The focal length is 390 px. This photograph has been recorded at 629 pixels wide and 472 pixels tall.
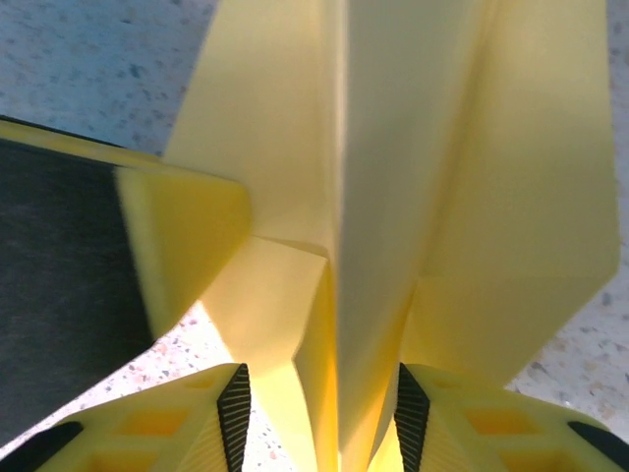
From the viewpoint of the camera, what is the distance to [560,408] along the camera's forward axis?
0.218ft

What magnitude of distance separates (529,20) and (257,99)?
0.223 feet

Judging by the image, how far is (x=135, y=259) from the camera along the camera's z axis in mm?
70

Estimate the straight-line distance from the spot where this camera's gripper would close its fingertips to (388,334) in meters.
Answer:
0.023

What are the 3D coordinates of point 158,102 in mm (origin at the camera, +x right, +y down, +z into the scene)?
(-52, -46, 127)

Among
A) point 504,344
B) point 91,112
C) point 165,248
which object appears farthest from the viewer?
point 91,112

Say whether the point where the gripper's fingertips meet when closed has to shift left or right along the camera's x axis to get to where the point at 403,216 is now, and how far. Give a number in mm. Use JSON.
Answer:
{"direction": "right", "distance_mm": 20}

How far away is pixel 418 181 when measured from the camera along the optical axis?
9.4cm

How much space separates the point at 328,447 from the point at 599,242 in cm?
9.3

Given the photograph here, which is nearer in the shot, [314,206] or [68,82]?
[314,206]

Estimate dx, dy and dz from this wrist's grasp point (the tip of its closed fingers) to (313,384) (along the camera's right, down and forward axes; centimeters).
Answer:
(-0.2, 0.6, 1.4)

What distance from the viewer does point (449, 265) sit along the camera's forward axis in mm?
99

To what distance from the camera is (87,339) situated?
0.070 meters

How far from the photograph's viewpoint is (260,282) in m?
0.107

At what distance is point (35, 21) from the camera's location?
139mm

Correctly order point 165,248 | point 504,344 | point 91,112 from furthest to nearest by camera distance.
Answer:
point 91,112 > point 504,344 > point 165,248

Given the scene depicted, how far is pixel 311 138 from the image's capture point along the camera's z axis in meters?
0.100

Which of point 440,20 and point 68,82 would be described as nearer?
point 440,20

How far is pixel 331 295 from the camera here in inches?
4.07

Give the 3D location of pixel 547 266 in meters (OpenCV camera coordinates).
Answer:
(0.057, 0.007, 0.094)

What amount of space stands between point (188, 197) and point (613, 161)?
0.098 m

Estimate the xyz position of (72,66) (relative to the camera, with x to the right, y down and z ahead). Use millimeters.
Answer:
(-88, -62, 137)

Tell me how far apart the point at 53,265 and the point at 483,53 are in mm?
102

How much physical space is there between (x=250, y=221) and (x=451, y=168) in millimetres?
54

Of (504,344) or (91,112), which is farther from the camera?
(91,112)

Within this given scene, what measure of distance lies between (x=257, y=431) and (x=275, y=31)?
0.126 metres

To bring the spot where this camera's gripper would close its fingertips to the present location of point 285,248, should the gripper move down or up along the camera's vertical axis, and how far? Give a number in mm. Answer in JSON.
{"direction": "up", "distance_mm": 32}
